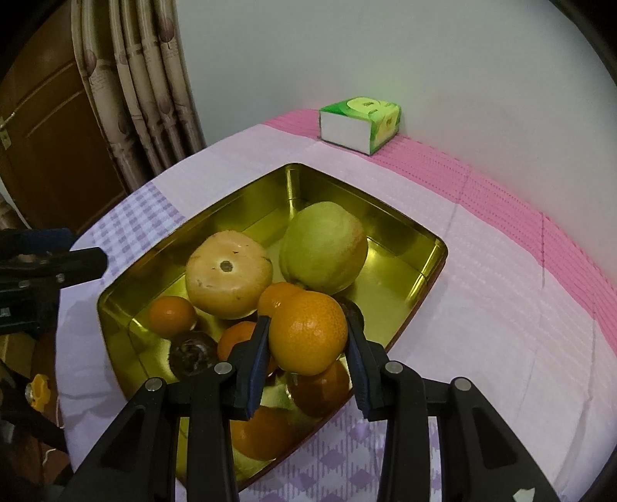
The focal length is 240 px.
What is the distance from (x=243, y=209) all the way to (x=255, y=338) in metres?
0.157

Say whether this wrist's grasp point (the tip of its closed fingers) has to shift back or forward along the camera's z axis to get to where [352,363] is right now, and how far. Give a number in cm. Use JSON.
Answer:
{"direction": "back", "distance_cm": 3.8}

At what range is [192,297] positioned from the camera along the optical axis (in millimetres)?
149

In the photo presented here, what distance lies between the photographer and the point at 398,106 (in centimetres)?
34.1

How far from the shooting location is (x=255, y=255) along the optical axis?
6.52 inches

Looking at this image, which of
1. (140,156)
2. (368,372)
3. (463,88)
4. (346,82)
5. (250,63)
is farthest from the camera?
(140,156)

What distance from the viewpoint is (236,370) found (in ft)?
0.246

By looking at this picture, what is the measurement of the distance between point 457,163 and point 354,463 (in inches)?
17.17

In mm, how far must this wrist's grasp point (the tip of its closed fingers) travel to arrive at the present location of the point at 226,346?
55

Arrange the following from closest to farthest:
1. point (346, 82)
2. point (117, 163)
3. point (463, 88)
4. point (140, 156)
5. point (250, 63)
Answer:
point (463, 88) < point (346, 82) < point (250, 63) < point (117, 163) < point (140, 156)

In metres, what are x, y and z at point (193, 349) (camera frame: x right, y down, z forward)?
(-0.076, 0.059, 0.138)

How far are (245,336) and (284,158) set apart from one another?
0.278 metres

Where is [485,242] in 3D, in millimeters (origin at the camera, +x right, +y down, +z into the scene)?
(209, -23, 220)

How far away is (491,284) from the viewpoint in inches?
7.37

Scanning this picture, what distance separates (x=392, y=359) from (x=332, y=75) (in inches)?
20.32

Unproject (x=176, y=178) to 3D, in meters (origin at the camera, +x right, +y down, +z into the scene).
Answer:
(-0.207, -0.132, 0.321)

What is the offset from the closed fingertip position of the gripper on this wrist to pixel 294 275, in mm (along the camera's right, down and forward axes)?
(-9, -27, 34)

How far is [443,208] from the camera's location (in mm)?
255

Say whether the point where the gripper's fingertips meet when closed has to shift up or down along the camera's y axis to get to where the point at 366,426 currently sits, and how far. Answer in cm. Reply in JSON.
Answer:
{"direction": "down", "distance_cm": 7.4}

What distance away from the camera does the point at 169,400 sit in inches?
2.41

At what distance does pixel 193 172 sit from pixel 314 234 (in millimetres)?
280

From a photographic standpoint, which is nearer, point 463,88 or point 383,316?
point 383,316

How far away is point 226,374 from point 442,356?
6.32 inches

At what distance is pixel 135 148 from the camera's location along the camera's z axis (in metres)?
0.746

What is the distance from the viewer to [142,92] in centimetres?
59.5

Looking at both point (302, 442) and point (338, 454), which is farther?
point (338, 454)

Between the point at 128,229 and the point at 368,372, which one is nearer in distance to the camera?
the point at 368,372
